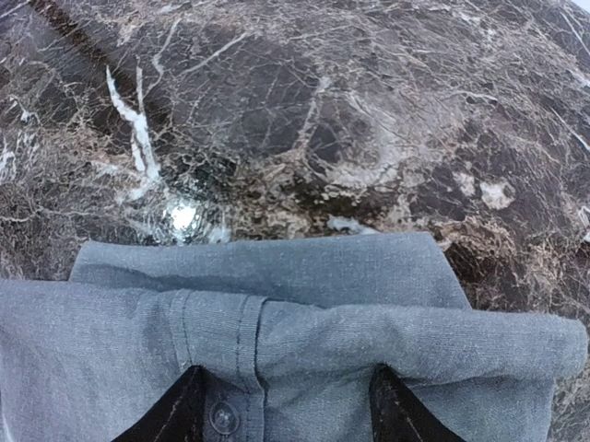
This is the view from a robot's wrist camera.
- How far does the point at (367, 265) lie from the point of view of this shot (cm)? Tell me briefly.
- 10 cm, roughly.
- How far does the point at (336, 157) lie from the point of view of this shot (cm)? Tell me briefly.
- 11 cm, roughly.
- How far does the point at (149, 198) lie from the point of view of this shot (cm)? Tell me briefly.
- 12 cm, roughly.
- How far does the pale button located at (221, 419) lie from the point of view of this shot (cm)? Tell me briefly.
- 9 cm, roughly.
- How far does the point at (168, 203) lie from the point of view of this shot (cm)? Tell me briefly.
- 12 cm, roughly.
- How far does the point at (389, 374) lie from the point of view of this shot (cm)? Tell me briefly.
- 8 cm, roughly.
